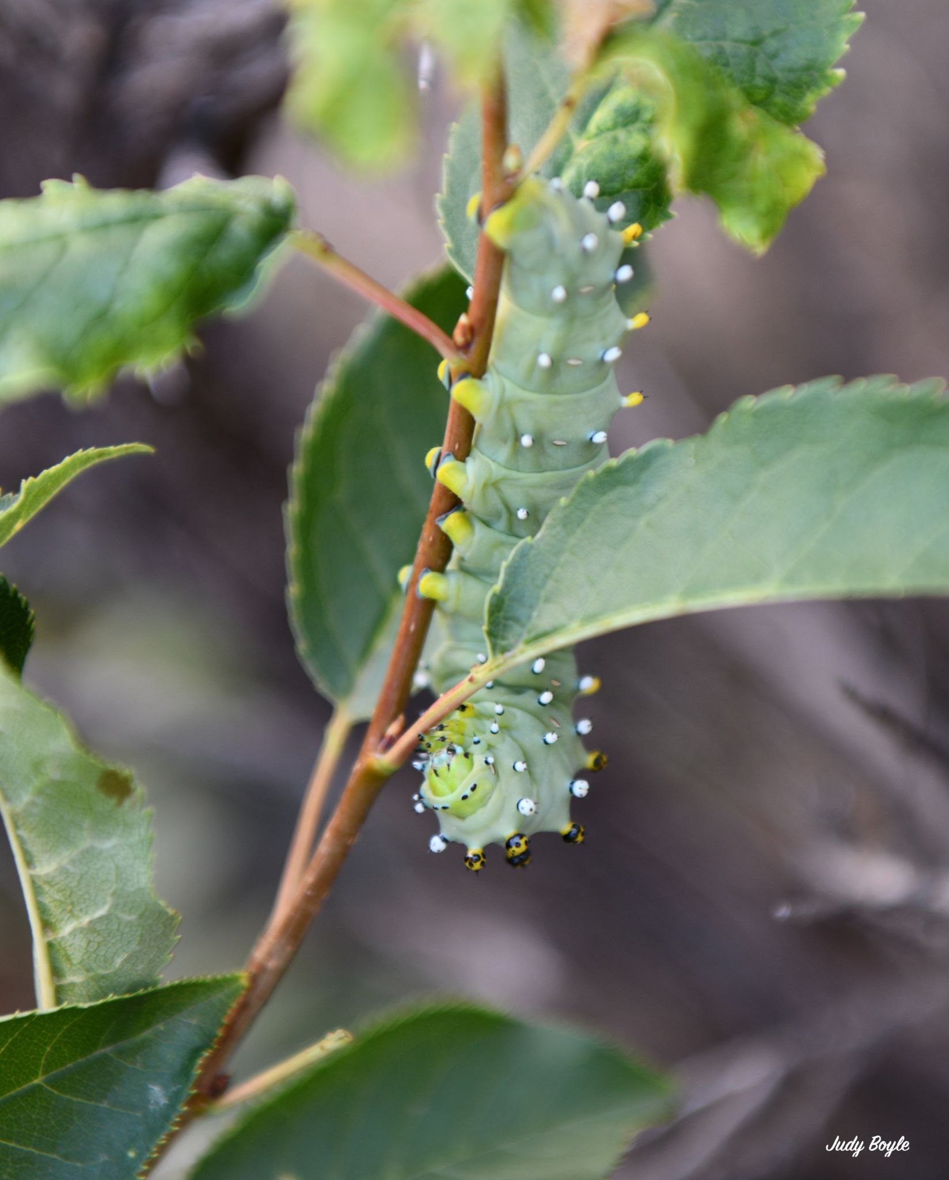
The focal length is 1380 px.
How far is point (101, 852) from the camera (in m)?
0.14
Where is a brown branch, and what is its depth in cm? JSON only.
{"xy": [410, 622], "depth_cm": 13.6}
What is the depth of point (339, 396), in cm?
18.4
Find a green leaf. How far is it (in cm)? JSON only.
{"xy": [364, 495], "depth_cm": 18.6}
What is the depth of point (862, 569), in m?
0.11
